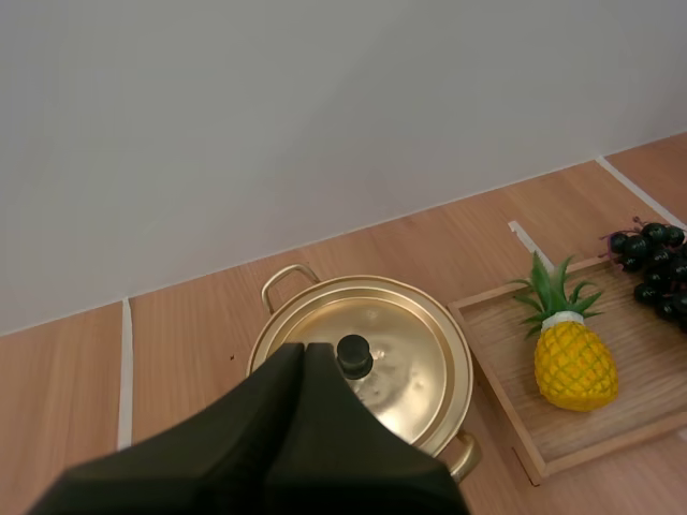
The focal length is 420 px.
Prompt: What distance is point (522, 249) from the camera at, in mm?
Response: 465 millimetres

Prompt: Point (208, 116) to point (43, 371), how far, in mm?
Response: 315 millimetres

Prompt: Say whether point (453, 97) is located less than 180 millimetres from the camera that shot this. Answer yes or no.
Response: No

